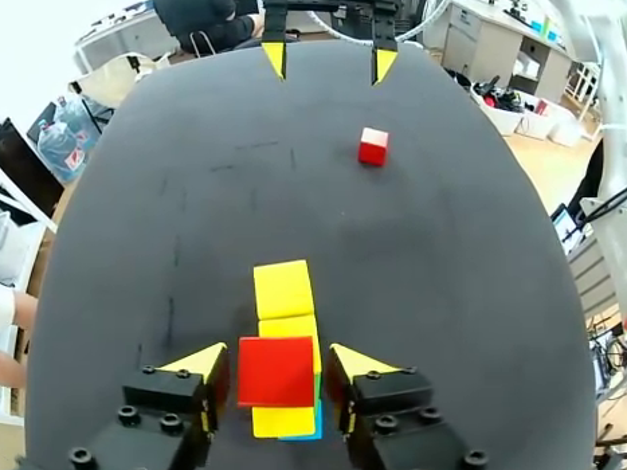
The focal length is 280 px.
the yellow cube near (283, 288) width across:
0.030 m
the red cube near (373, 140) z distance from camera:
0.289 m
